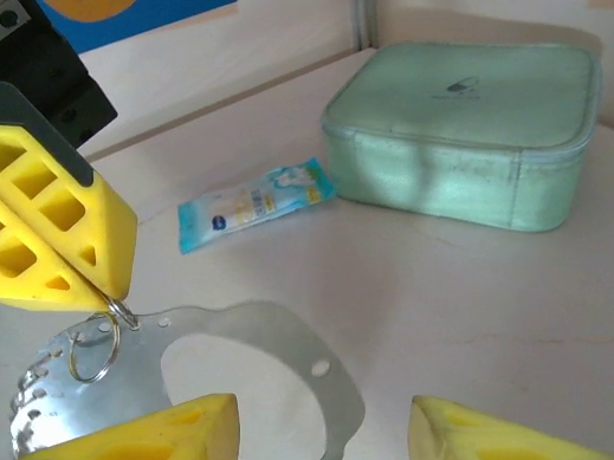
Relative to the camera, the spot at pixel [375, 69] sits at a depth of 55.0 centimeters.
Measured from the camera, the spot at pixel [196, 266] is 47.2 centimeters away.
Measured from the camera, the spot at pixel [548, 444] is 6.8 centimeters away.
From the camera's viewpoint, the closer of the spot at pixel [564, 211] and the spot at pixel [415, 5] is the spot at pixel [564, 211].
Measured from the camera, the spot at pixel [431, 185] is 44.7 centimeters away.
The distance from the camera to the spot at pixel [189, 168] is 62.1 centimeters.
